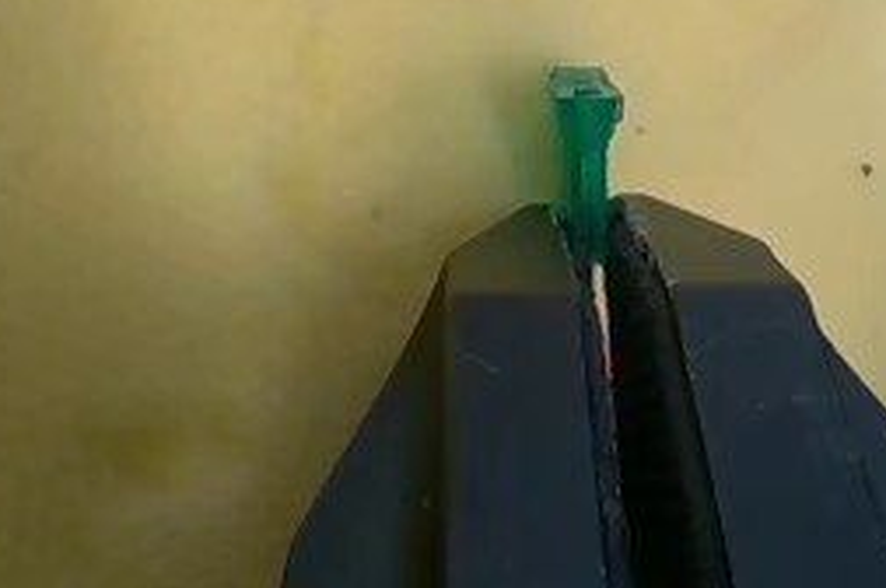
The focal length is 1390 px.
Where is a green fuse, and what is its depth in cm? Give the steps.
Position in the image: (583, 148)
Opposite edges: (583, 69), (598, 258)
Size in pixels = √((598 - 583)² + (258 - 69)²) = 190 px
Real size ≈ 1.5 cm
Distance = focal length · real size / size in pixels = 1390 · 1.5 / 190 = 11.0 cm
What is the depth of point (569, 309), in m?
0.081
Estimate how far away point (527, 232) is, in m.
0.093
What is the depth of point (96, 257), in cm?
7.6
